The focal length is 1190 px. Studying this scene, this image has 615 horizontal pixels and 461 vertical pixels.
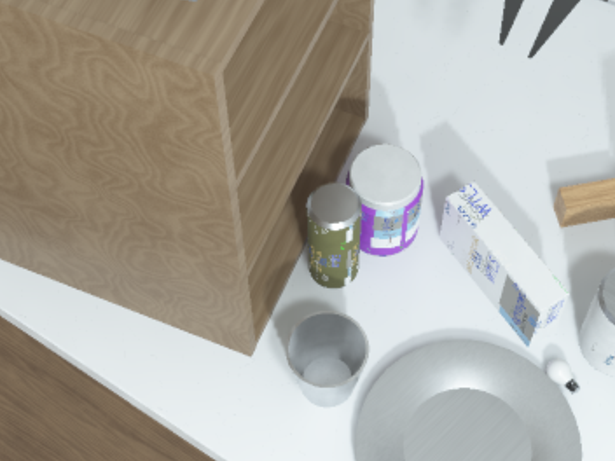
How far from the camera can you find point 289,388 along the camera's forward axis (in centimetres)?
119.9

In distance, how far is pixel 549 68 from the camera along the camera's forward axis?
138.9 cm

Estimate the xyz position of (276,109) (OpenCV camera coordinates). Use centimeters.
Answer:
(-2.5, -10.1, 98.2)

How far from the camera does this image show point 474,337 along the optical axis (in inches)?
48.11

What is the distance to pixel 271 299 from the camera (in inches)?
48.58

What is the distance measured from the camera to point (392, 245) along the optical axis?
1.244 meters

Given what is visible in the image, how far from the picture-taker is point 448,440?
1165 mm

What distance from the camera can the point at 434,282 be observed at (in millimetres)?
1254

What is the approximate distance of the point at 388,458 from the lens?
115.2 cm

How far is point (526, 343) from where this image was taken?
1.211 meters
